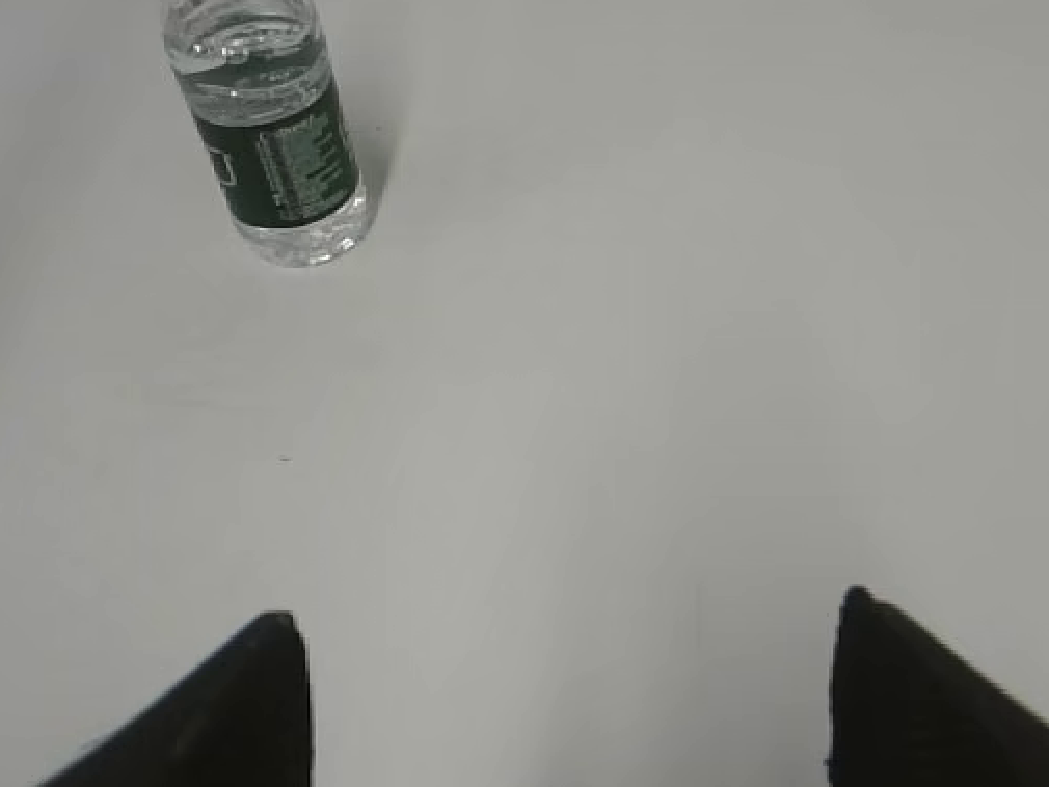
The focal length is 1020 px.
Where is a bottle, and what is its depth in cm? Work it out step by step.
Pixel: (271, 129)
Edges: (202, 138), (338, 93)
Size in the image = √((338 − 202)² + (138 − 93)²) = 143 px
Real size ≈ 5.8 cm
Depth = focal length × real size ÷ size in the image = 1020 × 5.8 ÷ 143 = 41.4 cm
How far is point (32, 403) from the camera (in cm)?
42.4
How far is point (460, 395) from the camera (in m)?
0.424
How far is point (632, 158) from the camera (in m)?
0.511
